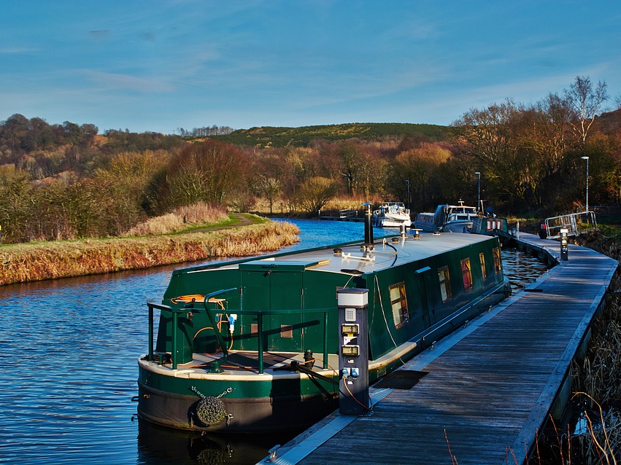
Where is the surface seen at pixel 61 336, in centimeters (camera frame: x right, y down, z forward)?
(-534, 223, 1429)

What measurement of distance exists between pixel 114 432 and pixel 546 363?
592 centimetres

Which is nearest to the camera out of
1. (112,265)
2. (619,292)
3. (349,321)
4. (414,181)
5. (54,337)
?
(349,321)

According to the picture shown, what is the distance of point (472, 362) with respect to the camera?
30.7 ft

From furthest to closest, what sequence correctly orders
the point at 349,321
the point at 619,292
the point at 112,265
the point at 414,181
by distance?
the point at 414,181 → the point at 112,265 → the point at 619,292 → the point at 349,321

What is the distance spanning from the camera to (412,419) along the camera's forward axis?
699 cm

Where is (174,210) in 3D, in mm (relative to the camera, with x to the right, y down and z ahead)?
(-8980, -1464, 43838)

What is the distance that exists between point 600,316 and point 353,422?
9.88m

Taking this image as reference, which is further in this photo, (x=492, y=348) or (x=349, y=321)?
(x=492, y=348)

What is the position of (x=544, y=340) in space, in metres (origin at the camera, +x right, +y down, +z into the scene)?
(3.80, 1.75, 10.85)

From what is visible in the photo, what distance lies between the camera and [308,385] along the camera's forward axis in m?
8.00

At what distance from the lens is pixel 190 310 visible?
8.00 meters

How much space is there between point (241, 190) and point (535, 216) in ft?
104

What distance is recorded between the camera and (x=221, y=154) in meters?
52.8

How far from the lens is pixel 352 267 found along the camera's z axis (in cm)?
983

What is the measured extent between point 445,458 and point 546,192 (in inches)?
1954

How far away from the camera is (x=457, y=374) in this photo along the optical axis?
28.5ft

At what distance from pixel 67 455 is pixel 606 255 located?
2523 centimetres

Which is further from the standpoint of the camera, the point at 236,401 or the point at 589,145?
the point at 589,145

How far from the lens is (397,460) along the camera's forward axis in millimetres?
5954

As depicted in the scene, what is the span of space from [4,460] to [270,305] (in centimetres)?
380

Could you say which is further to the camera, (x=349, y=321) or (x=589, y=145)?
(x=589, y=145)

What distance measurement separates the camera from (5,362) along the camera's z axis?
12.2m
